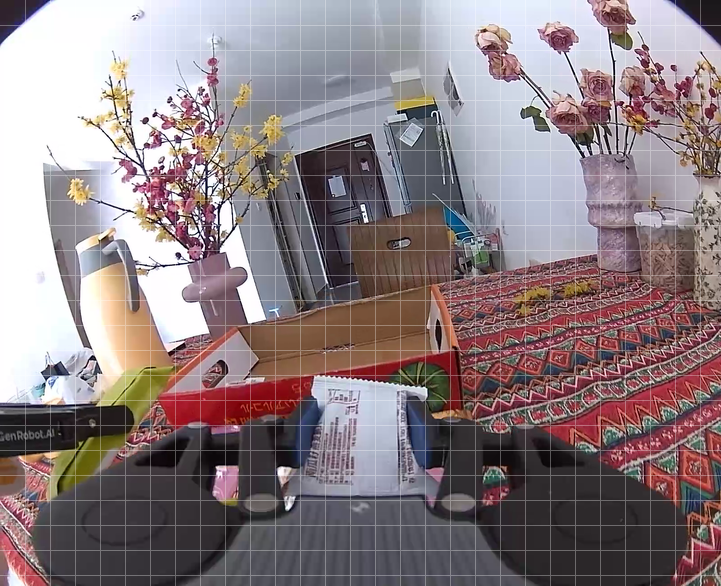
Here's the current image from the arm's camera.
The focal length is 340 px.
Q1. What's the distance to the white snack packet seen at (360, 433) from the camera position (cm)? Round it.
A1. Estimated at 11 centimetres.

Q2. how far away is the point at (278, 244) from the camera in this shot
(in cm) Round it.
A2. The depth is 355 centimetres.

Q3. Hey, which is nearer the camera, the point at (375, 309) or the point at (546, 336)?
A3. I'd say the point at (546, 336).

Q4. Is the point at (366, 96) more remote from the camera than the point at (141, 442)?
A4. yes

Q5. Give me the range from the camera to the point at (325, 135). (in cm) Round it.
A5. 409 centimetres from the camera.

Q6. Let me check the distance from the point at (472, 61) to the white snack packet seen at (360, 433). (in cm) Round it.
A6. They're about 196 centimetres apart.

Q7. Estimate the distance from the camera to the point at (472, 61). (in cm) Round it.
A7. That's 130 centimetres.

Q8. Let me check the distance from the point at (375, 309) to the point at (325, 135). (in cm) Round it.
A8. ~448 centimetres

